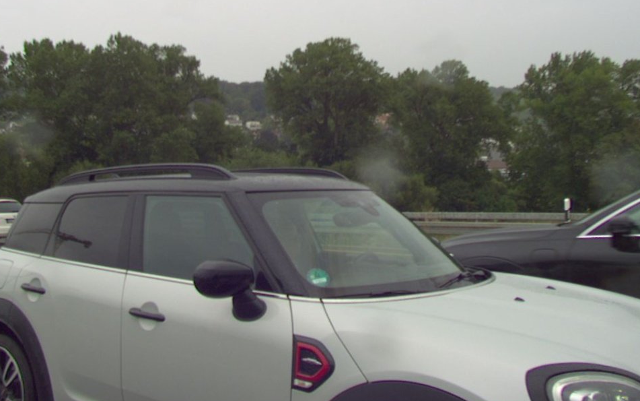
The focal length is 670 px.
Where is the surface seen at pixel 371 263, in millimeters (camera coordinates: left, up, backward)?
(-294, -363, -4009)

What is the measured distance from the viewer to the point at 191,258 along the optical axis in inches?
176

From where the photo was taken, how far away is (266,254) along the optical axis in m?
4.42

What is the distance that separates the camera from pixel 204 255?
445cm

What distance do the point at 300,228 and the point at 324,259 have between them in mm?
257

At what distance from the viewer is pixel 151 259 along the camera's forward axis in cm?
507

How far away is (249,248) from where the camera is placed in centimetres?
463

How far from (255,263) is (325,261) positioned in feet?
1.94

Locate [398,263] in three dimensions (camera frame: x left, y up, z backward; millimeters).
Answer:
(-449, -356, -3955)

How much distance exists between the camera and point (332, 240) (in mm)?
4223

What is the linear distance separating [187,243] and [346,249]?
1054 millimetres

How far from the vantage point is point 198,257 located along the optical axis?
4.30m

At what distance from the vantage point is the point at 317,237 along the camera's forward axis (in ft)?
13.8

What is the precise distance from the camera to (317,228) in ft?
14.0

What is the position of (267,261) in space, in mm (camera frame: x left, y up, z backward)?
(371, -416, -4727)
